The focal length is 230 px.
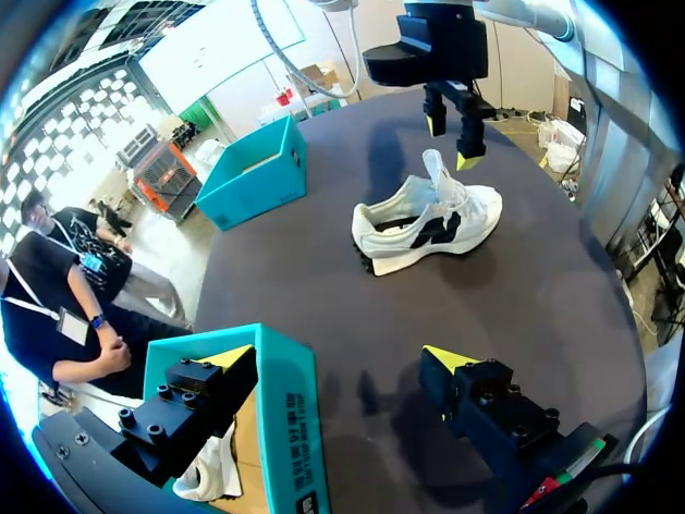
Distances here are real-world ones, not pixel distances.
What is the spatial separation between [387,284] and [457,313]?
0.13 meters

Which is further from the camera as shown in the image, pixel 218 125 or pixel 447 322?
pixel 218 125

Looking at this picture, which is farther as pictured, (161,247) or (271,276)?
(161,247)

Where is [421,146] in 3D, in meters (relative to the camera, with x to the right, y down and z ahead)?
(0.227, -0.317, 0.578)

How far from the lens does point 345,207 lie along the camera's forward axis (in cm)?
52.8

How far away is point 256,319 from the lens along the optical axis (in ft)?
1.42

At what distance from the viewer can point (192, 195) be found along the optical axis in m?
2.75

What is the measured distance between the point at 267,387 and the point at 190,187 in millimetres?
3439

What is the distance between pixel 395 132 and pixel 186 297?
2177mm

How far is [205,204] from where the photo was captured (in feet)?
1.84

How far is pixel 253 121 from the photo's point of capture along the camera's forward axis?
2.26 m

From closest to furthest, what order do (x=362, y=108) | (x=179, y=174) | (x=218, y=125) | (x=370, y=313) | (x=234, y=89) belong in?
(x=370, y=313) → (x=362, y=108) → (x=218, y=125) → (x=234, y=89) → (x=179, y=174)

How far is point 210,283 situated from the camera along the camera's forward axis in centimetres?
54.4

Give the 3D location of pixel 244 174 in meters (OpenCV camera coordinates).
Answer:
(-0.245, -0.208, 0.517)

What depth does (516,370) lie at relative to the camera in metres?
0.23

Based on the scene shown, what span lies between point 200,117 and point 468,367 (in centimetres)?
691.2

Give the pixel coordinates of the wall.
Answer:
[375, 37]

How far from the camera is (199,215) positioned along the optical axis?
2.62 metres
